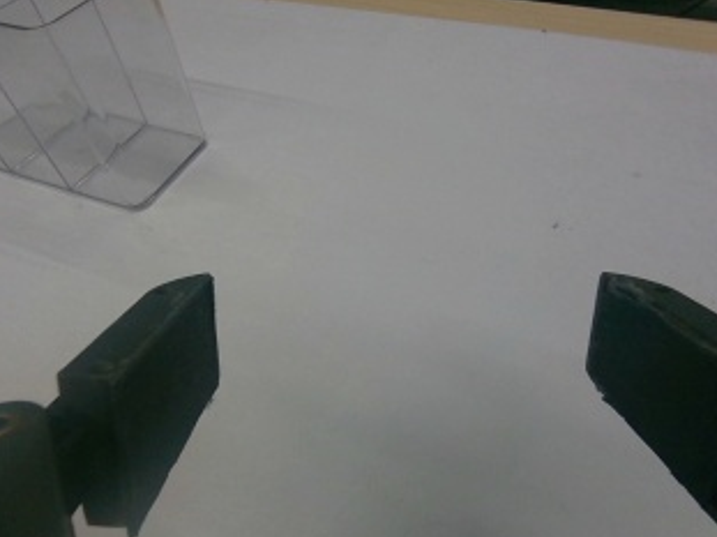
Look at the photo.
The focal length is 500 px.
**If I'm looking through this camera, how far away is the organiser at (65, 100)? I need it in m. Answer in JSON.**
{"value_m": 0.199}

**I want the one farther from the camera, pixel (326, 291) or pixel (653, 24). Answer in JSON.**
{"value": "pixel (653, 24)"}

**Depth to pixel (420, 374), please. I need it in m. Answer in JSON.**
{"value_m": 0.173}

